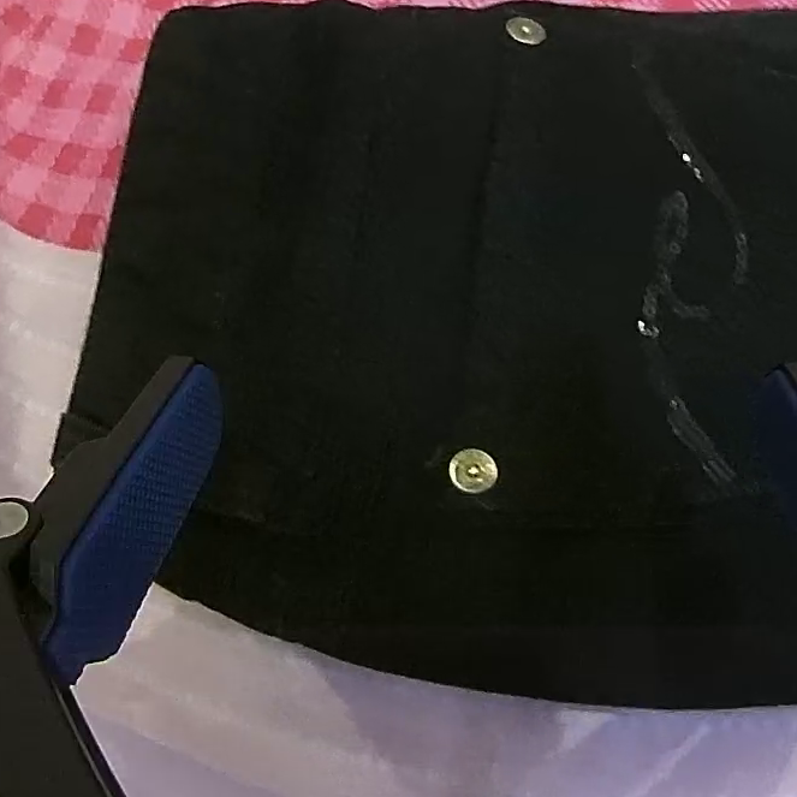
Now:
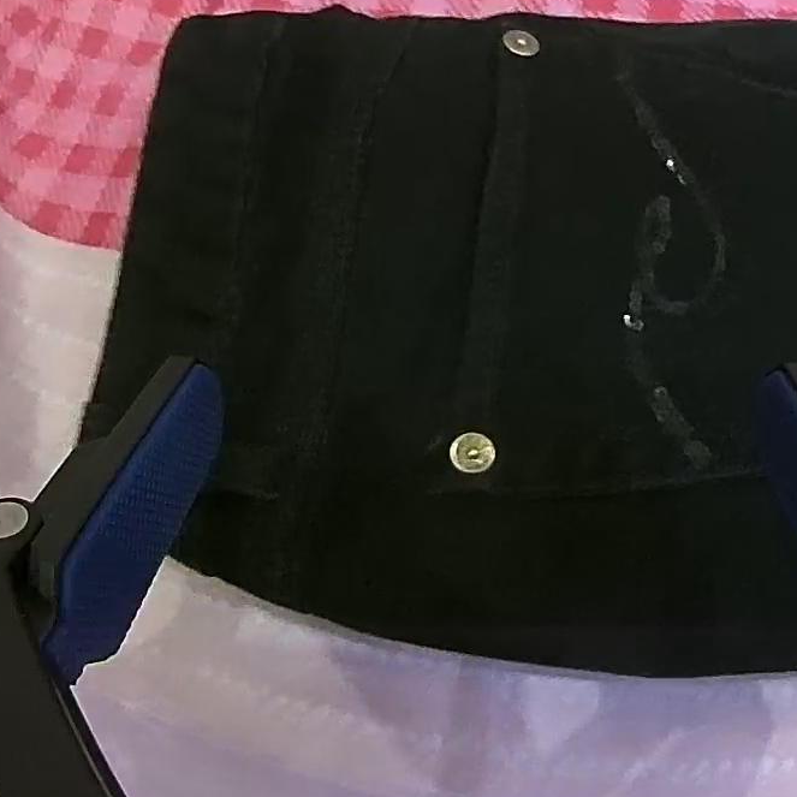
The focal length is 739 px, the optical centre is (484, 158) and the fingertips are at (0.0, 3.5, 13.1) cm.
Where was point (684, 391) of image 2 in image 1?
[702, 403]
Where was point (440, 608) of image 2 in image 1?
[441, 638]
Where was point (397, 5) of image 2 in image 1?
out of view
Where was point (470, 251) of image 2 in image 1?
[473, 254]
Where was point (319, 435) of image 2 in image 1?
[314, 450]
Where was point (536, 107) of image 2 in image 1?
[544, 100]
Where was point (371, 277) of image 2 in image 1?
[367, 281]
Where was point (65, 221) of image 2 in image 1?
[53, 224]
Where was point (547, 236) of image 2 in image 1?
[555, 237]
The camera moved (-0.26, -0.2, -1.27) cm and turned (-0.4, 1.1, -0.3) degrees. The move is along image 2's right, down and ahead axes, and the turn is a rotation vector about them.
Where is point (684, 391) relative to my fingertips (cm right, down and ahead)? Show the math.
Same point in image 1: (702, 403)
Lens distortion: too large to triangulate
Depth by eye ≈ 17.3 cm
Right of the camera ≈ 5.0 cm
Down from the camera ≈ 5.8 cm
From the fingertips = (right, down, depth) - fingertips = (5.0, 5.8, 17.3) - (0.0, 3.5, 13.1) = (5.0, 2.3, 4.2) cm
Between the fingers? no
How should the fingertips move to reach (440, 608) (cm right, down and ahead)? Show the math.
Same point in image 1: (441, 638)
Lens distortion: too large to triangulate
Depth by eye ≈ 14.6 cm
Right of the camera ≈ -1.0 cm
Down from the camera ≈ 10.3 cm
From the fingertips = (right, down, depth) - fingertips = (-1.0, 10.3, 14.6) - (0.0, 3.5, 13.1) = (-1.0, 6.8, 1.5) cm
Between the fingers? no
